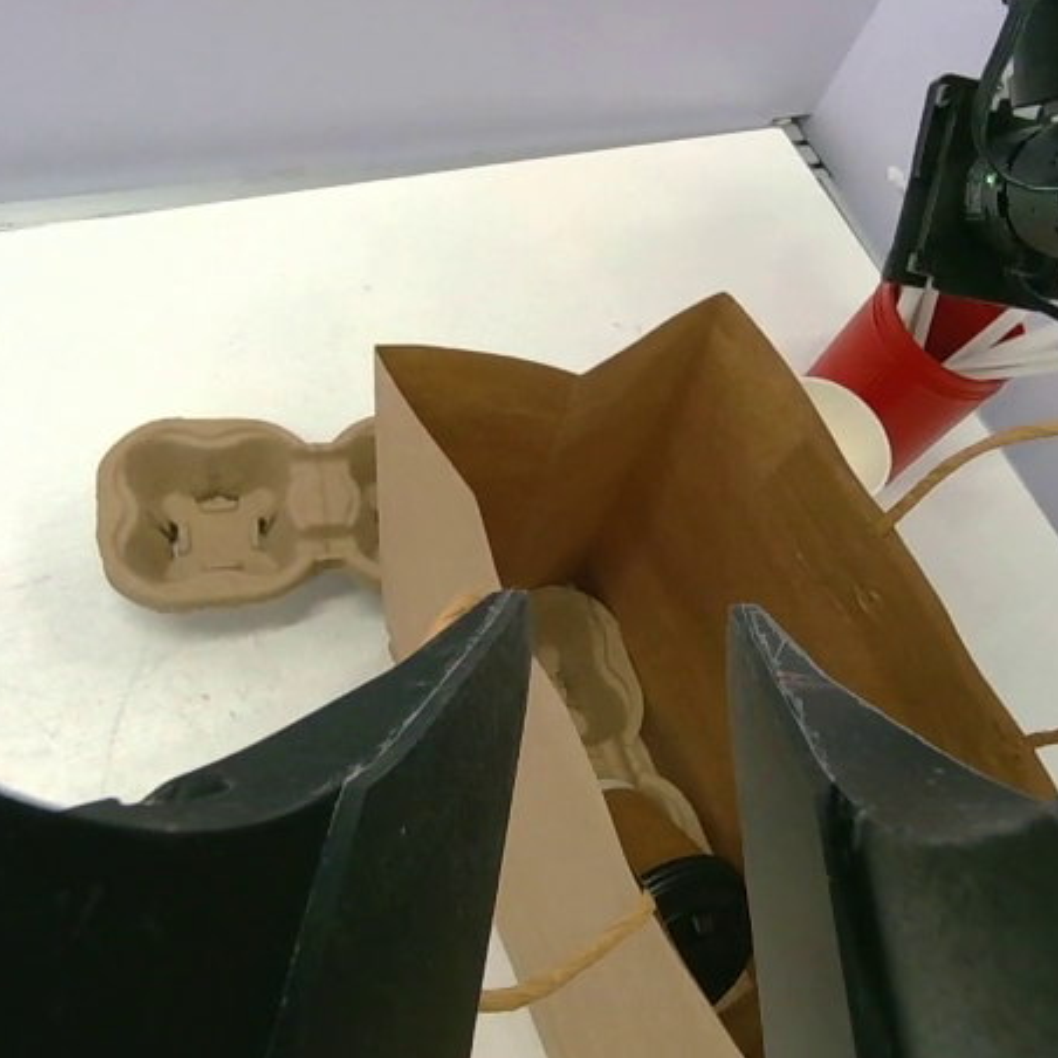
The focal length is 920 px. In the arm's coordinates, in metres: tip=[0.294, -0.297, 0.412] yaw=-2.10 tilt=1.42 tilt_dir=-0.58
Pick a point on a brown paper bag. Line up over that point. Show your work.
Brown paper bag: pixel (672, 478)
Going straight down, the gripper lands at: (379, 905)
Offset right in the picture ≈ 0.077 m
Offset up in the picture ≈ 0.148 m
Picture right, in the arm's axes = (cos(yaw), sin(yaw)) = (cos(-2.10), sin(-2.10)) = (-0.505, -0.863)
Picture up, in the arm's axes = (-sin(yaw), cos(yaw)) = (0.863, -0.505)
Move = offset right × picture right + offset up × picture up = 0.077 × (-0.505, -0.863) + 0.148 × (0.863, -0.505) = (0.089, -0.141) m
Target = tip + move = (0.294, -0.297) + (0.089, -0.141) = (0.383, -0.438) m
Distance to move = √(0.089² + (-0.141)²) = 0.167 m
Lined up to begin with (within 0.02 m)? 0.167 ≥ 0.02, so no
